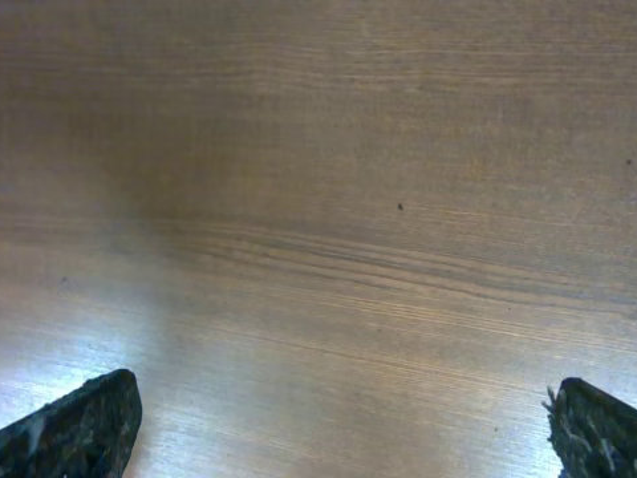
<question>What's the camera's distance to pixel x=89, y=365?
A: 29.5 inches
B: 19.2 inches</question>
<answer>B</answer>
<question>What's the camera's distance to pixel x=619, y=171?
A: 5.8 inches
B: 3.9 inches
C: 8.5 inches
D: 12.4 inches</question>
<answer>D</answer>
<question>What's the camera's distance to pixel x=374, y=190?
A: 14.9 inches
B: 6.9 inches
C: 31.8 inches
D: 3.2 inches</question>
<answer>A</answer>
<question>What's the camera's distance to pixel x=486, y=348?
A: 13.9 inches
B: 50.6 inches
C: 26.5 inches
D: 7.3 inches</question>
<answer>A</answer>
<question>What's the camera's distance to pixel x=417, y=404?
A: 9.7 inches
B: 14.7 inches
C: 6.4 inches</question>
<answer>B</answer>
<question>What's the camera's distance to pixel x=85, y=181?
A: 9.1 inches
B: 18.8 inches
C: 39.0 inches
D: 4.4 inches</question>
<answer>B</answer>
